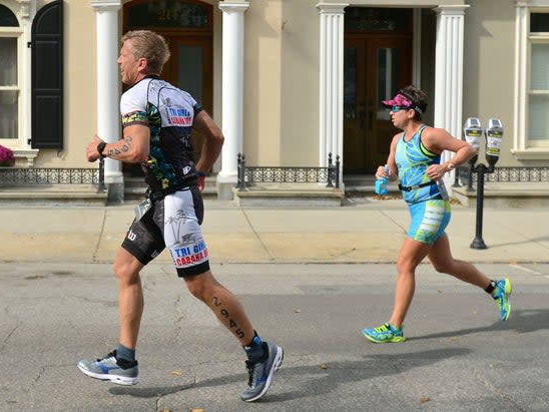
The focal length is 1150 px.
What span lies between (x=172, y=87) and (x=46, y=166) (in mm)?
11130

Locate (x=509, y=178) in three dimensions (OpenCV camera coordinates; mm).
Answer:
(3642, -419, 17845)

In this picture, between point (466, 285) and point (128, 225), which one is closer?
point (466, 285)

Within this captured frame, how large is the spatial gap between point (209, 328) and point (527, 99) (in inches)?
433

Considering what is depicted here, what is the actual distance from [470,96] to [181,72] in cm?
460

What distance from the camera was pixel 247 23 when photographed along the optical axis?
56.8ft

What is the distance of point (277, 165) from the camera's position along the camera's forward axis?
17.6 meters

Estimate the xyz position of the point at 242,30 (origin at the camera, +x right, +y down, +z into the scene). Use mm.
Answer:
(-469, -2606, 17164)

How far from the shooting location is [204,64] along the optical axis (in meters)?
18.5

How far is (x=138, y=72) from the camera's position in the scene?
6428 millimetres

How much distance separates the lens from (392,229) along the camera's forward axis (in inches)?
575

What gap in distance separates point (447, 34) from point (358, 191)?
9.03ft

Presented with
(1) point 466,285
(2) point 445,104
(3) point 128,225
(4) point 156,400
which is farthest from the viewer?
(2) point 445,104

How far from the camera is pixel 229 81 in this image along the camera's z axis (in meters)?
17.2

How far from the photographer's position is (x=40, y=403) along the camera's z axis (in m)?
6.33

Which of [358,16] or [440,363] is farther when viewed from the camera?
[358,16]

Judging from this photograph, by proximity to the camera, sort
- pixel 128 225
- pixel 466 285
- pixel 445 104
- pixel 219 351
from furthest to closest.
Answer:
pixel 445 104 > pixel 128 225 > pixel 466 285 > pixel 219 351

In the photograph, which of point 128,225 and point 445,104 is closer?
point 128,225

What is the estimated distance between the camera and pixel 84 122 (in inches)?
680

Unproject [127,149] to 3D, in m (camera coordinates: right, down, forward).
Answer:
(-0.79, -0.30, 6.20)

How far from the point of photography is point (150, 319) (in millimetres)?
8826

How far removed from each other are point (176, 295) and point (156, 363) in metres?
2.63

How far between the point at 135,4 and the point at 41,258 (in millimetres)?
7039
